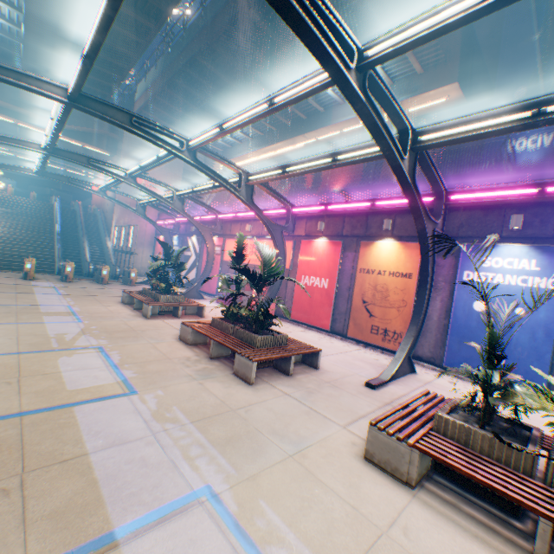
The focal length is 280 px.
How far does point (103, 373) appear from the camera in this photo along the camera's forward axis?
6055 millimetres

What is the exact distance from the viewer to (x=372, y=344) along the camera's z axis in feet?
38.3

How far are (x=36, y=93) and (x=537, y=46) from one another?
1774 centimetres

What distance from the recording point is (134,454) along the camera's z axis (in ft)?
12.5

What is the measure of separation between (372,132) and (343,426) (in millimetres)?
6208

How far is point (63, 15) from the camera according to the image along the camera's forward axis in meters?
13.8

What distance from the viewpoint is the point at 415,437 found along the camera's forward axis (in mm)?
4070

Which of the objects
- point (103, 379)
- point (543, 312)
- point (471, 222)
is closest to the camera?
point (103, 379)

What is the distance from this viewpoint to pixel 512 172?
8922 millimetres

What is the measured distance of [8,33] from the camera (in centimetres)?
1781

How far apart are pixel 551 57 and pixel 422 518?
17295 mm

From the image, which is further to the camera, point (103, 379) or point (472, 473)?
point (103, 379)

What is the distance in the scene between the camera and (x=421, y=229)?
856cm

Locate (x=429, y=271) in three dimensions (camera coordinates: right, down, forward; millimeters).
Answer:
(5162, -190, 9359)

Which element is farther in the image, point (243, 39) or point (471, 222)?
point (243, 39)

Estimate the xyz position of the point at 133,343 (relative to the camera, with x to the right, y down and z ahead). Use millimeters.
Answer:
(-4291, 1983, 8297)

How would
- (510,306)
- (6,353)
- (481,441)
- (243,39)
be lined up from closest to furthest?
(481,441), (510,306), (6,353), (243,39)

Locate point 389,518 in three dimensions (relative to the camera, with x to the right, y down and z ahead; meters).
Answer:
(1.36, 2.91, 3.34)

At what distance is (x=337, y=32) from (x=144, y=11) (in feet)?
54.3

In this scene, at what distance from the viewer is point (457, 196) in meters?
9.01

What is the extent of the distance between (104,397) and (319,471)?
3.99 metres

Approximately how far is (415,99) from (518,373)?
15595mm

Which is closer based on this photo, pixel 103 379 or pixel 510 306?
pixel 510 306
